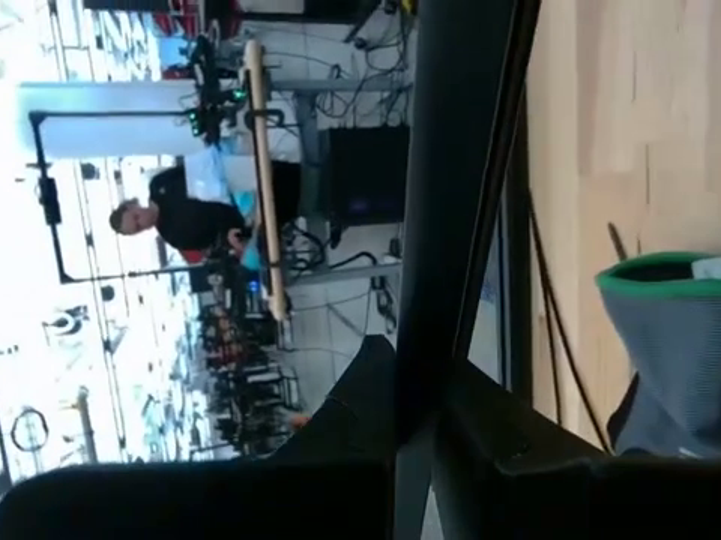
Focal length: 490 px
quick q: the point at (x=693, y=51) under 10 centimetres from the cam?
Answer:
No.
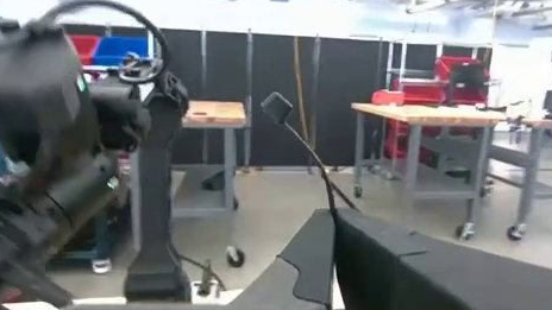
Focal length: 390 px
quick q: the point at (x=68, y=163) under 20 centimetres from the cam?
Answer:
No.
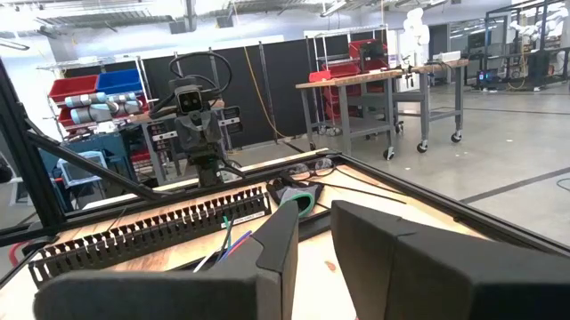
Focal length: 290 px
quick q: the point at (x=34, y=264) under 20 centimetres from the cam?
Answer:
No.
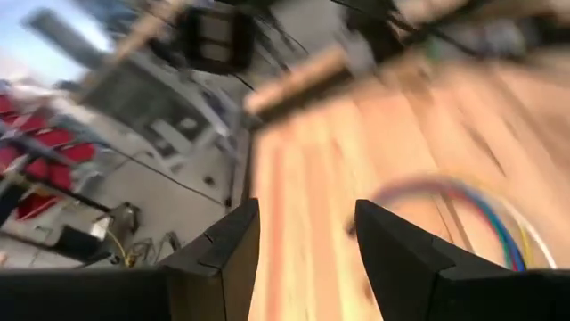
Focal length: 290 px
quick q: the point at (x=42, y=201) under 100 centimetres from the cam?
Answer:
No.
